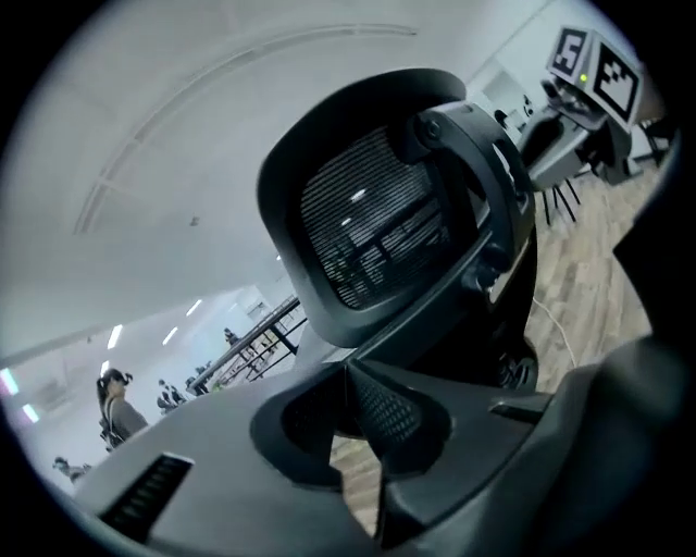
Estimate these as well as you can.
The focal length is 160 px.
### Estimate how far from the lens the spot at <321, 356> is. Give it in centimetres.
About 76.4 centimetres from the camera.

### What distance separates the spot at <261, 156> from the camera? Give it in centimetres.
227.6 centimetres or so.

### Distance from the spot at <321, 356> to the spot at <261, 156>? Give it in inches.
That's roughly 128.3 inches.

